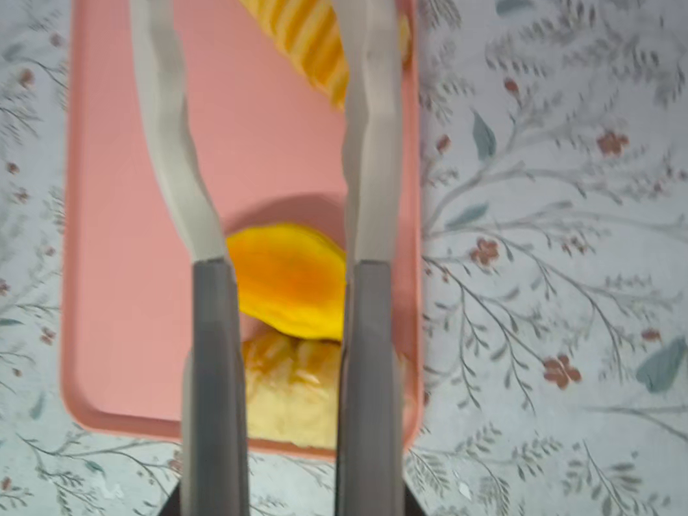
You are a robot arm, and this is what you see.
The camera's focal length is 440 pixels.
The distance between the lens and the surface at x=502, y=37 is 0.28 m.
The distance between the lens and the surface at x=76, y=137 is 0.32 m.
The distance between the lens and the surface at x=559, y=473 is 0.27 m.
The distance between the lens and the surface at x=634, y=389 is 0.26 m.
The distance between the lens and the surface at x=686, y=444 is 0.26 m.
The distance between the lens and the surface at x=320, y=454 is 0.28 m.
